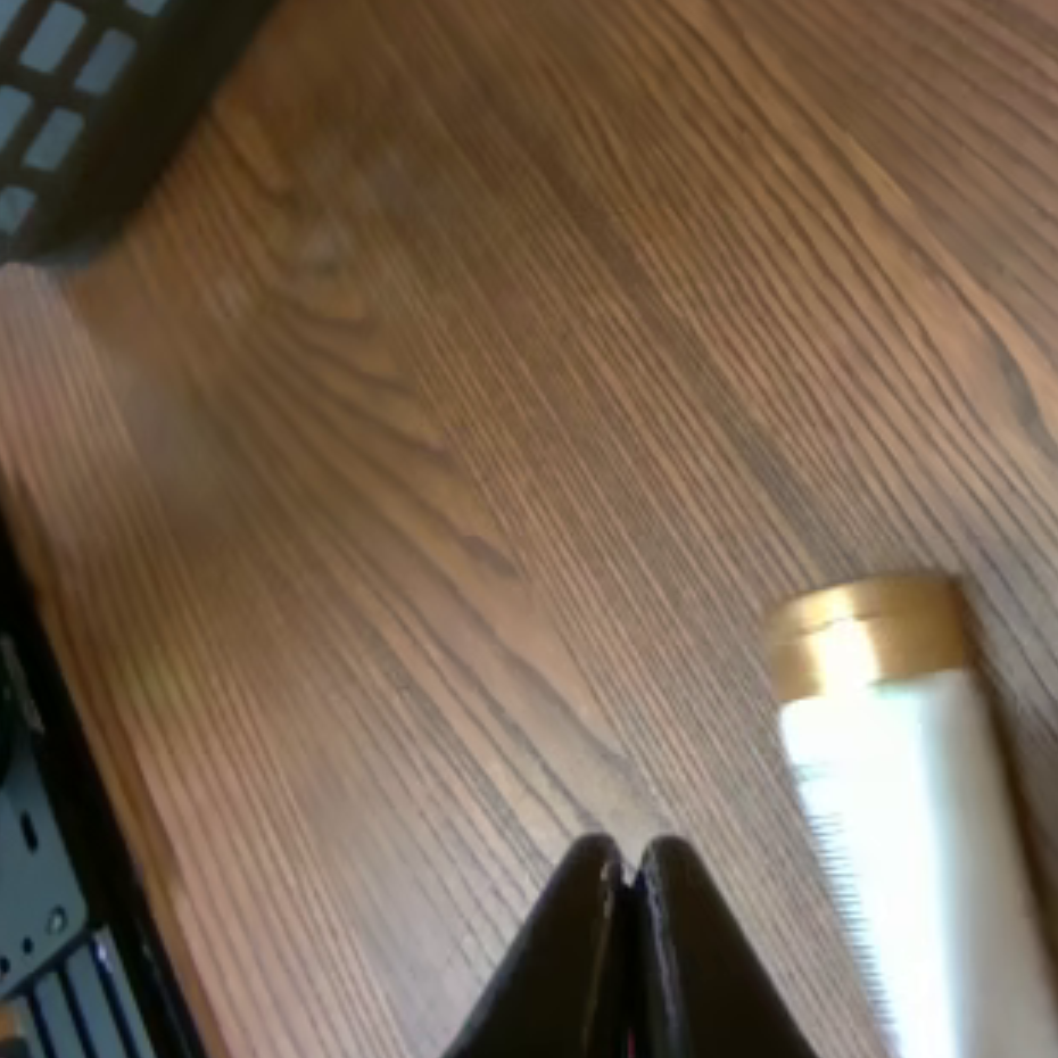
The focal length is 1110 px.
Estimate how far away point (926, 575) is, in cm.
29.8
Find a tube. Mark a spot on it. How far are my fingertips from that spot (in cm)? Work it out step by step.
Where the fingertips would meet: at (622, 896), depth ~ 9.5 cm
Tube: at (889, 735), depth ~ 25.8 cm
Forward = object depth - fingertip depth = 25.8 - 9.5 = 16.3 cm
Right of the fingertips ~ 6.2 cm
Down from the fingertips ~ 2.3 cm
Total distance = sqrt(forward**2 + right**2 + down**2) = sqrt(16.3**2 + 6.2**2 + 2.3**2) = 17.6 cm
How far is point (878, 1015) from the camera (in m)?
0.291
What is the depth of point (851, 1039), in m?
0.293
